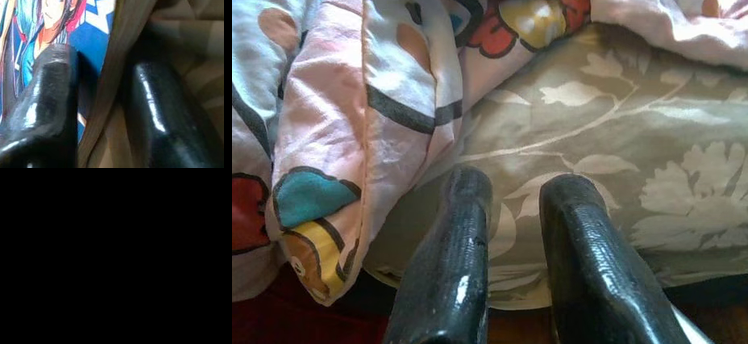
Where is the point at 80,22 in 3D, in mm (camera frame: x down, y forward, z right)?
(-22, 94, -11)

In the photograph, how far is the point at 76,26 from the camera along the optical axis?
0.098 meters

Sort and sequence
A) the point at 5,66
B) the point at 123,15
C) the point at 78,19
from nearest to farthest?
the point at 123,15, the point at 78,19, the point at 5,66

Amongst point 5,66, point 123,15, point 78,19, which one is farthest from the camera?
point 5,66

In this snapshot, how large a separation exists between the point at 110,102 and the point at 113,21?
2.8 cm

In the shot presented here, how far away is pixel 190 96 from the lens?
77 millimetres

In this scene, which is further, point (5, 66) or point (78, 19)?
point (5, 66)

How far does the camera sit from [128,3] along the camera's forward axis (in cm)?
7.3

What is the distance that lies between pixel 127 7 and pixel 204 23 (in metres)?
0.022

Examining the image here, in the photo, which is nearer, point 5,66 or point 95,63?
point 95,63

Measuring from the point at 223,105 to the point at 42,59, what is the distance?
0.177 ft

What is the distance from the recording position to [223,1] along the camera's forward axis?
72mm

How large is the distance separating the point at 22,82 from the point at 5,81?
34 mm

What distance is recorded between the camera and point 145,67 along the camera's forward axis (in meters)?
0.075

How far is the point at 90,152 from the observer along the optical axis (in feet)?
0.357

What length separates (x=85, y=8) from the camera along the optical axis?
0.296ft

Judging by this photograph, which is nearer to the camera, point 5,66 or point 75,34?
point 75,34

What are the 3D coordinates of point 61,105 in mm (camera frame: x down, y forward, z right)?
(5, 61, -12)

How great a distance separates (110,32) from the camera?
75 mm

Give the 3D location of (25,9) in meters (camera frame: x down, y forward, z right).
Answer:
(-0.044, 0.154, -0.052)

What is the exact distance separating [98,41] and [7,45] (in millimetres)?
120

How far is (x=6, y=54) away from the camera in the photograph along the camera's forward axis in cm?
17.7
